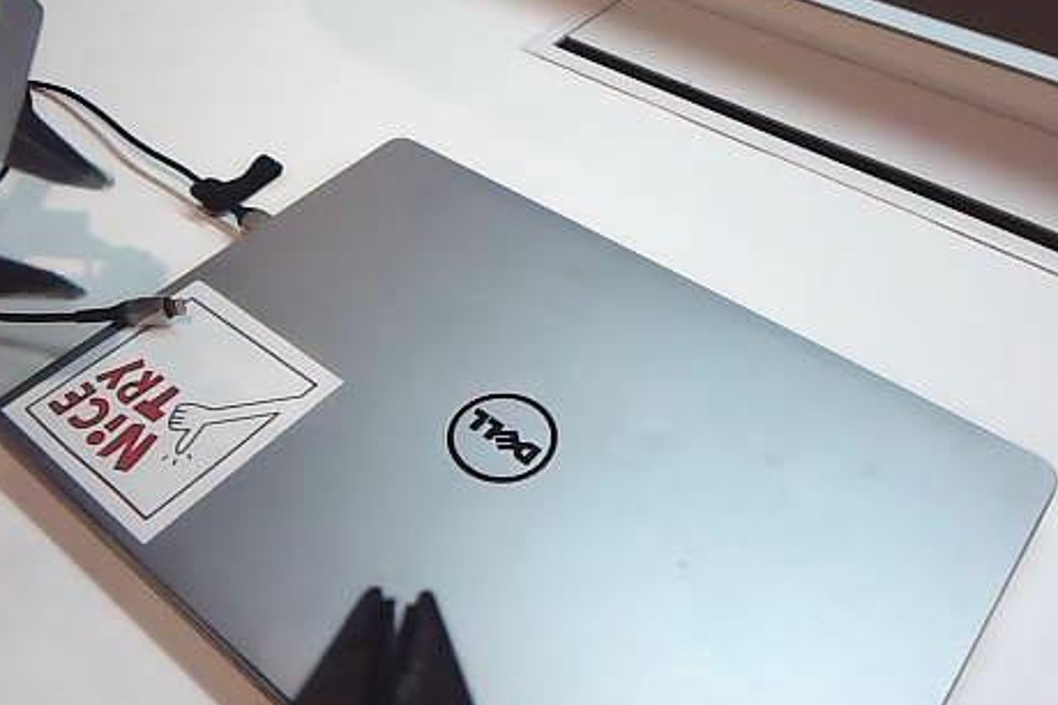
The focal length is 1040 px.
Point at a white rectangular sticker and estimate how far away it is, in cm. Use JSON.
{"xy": [162, 406], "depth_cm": 39.6}
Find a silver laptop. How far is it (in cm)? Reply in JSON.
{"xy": [676, 519], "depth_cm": 35.7}
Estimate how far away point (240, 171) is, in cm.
54.0
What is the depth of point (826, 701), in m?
0.31
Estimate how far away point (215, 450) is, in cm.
38.1
